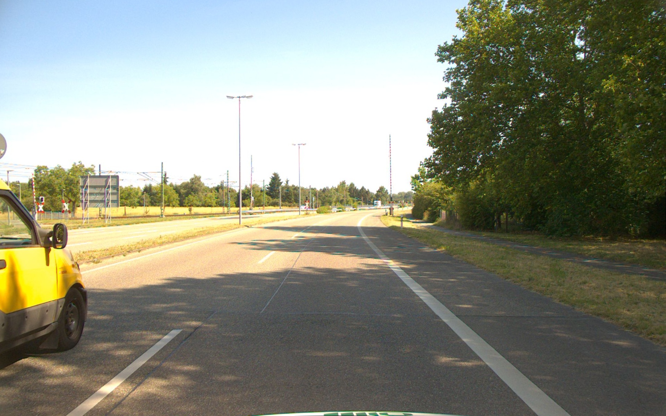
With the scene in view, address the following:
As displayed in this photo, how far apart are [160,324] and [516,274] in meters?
7.82

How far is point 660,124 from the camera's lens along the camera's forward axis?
58.5 feet

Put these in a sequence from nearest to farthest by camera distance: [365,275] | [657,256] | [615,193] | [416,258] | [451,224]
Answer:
1. [365,275]
2. [416,258]
3. [657,256]
4. [615,193]
5. [451,224]

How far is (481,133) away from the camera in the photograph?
100.0 feet

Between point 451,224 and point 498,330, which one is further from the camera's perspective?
point 451,224

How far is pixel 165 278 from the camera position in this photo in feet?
38.4

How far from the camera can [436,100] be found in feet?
121

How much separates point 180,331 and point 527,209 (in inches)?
1371

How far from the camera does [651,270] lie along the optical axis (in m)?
16.1

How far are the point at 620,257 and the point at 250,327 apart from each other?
1675 cm

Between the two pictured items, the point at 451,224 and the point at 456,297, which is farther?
the point at 451,224

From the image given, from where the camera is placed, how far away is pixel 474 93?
34.5 meters

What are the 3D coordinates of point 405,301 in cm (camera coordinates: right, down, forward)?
(109, 149, 903)

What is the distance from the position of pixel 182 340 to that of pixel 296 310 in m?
2.20

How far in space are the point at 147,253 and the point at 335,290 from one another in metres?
9.48

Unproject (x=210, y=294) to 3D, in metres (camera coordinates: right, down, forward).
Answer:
(-2.18, 1.46, 9.54)

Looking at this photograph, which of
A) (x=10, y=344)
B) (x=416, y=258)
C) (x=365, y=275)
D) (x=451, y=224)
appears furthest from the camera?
(x=451, y=224)

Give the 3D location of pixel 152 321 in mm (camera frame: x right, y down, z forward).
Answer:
(-2453, 1473, 7399)

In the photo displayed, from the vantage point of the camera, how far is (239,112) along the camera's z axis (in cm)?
4548

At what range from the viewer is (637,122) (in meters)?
18.1

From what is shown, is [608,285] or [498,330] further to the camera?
[608,285]

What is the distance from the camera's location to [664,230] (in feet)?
118

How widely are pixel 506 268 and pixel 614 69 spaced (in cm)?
1089
